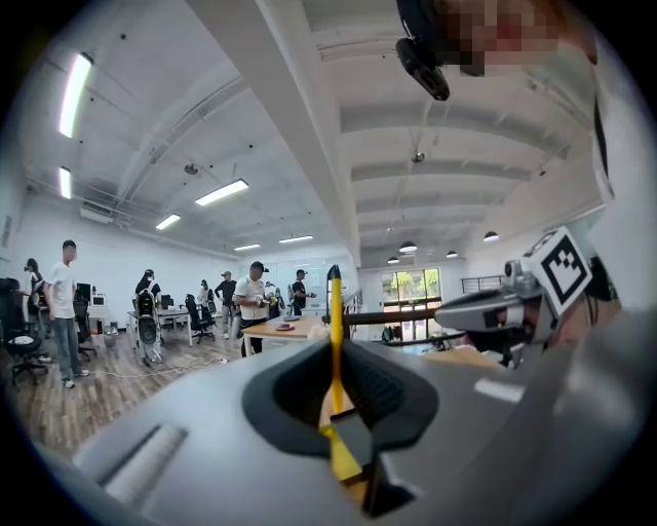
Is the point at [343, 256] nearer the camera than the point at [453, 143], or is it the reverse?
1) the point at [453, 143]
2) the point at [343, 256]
1
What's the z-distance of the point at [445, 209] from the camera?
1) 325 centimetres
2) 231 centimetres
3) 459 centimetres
3
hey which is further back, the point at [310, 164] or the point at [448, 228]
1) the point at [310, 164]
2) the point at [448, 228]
2
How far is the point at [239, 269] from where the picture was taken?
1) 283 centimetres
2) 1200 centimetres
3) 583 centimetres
3
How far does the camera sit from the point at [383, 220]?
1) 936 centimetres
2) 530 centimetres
2
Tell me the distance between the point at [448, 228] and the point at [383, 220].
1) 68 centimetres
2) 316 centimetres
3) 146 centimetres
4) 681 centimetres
2
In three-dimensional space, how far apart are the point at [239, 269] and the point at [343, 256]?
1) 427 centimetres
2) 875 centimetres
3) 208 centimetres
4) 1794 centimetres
1
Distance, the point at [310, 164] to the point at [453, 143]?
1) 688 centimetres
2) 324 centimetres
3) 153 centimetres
2
